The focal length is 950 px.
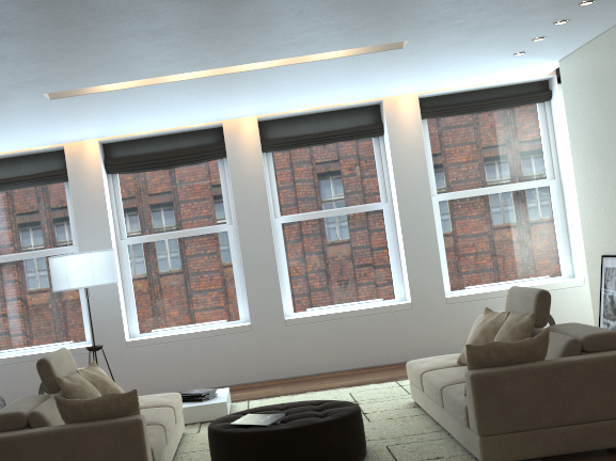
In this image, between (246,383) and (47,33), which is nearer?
(47,33)

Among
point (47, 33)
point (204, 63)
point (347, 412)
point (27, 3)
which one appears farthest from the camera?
point (204, 63)

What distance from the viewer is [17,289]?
10968mm

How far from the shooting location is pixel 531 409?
5.65 meters

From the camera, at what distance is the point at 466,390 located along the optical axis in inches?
236

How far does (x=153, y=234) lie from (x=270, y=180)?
1526 millimetres

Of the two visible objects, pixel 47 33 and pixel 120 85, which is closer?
pixel 47 33

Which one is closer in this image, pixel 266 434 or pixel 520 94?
pixel 266 434

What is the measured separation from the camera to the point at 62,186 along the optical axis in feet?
36.3

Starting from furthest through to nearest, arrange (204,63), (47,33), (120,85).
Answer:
(120,85), (204,63), (47,33)

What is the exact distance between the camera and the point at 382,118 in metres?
11.1

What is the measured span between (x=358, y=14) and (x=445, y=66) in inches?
113

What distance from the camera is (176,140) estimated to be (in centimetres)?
1107

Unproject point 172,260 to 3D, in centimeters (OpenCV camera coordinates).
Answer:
(-160, 36, 1108)

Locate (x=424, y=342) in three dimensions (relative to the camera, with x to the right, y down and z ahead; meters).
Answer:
(1.31, 1.27, 10.89)

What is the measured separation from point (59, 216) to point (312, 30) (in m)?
5.28

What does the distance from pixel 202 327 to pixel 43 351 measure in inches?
74.0

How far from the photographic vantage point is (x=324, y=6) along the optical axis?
6.26 meters

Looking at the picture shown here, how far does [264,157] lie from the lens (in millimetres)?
11166

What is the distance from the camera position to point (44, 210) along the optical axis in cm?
1105

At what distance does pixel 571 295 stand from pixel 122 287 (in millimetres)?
5154

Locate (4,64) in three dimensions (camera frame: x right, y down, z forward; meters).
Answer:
(-2.09, -1.15, 6.42)

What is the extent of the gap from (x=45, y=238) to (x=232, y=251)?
2.23m
